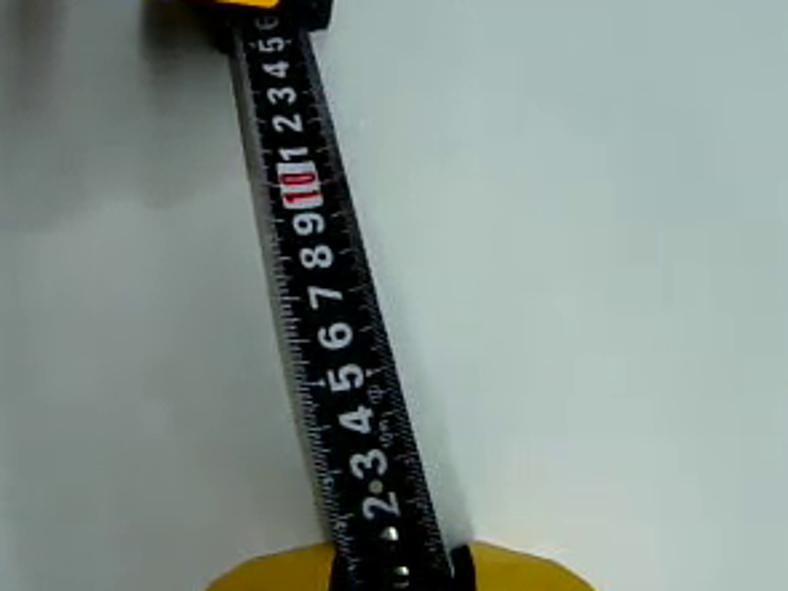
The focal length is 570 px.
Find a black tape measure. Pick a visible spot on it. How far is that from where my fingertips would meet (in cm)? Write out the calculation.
Where the fingertips would meet: pixel (418, 523), depth ≈ 12.5 cm
Black tape measure: pixel (353, 418), depth ≈ 11.2 cm
Forward = object depth − fingertip depth = 11.2 − 12.5 = -1.3 cm
Right of the fingertips ≈ -1.4 cm
Down from the fingertips ≈ -3.1 cm
Total distance = √(forward² + right² + down²) = √((-1.3)² + (-1.4)² + (-3.1)²) = 3.6 cm
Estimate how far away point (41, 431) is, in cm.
13.5
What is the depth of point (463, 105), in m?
0.161
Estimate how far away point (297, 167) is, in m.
0.132
